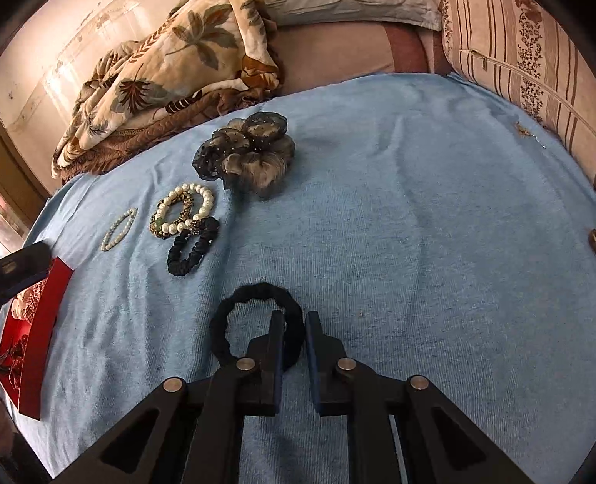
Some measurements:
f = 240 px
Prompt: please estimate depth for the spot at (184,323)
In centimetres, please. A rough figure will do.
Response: It's 14 cm away.

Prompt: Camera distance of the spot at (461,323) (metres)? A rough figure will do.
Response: It's about 0.10 m away.

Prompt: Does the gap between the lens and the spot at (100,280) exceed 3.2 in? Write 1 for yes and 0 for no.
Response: 1

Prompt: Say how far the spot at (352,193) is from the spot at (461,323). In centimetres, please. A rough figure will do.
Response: ~12 cm

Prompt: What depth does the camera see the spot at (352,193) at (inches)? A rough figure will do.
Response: About 7 in from the camera.

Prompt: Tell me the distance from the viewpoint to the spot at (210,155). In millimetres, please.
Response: I'd estimate 190 mm.

